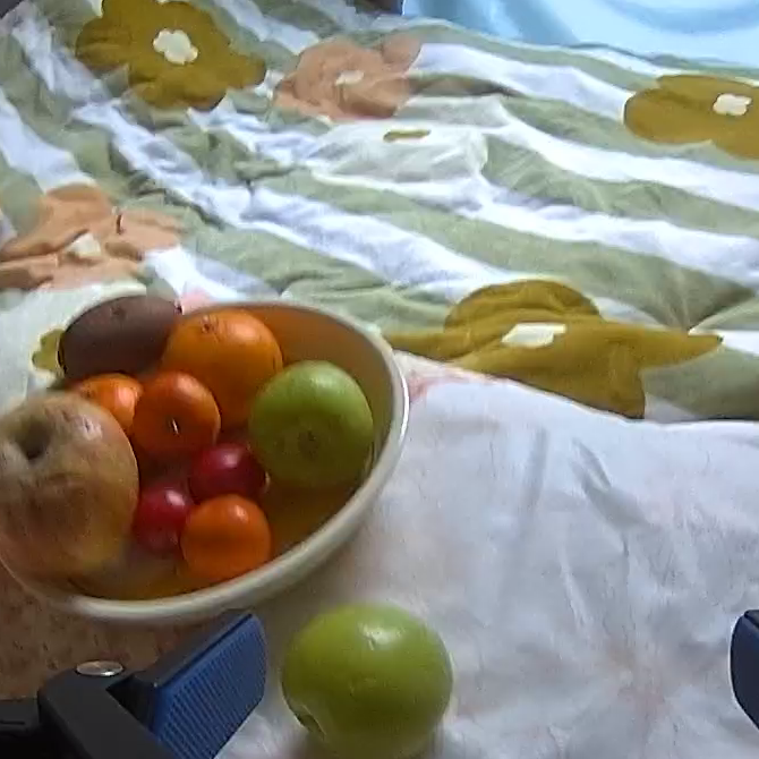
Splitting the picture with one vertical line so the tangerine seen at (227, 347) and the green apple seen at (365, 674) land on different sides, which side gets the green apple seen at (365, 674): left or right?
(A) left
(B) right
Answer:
B
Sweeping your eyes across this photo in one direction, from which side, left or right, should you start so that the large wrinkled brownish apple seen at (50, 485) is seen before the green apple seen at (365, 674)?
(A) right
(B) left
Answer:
B
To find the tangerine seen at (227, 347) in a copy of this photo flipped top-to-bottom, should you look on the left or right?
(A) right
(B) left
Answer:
B
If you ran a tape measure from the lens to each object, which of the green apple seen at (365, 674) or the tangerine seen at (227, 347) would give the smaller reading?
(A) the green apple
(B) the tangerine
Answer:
A
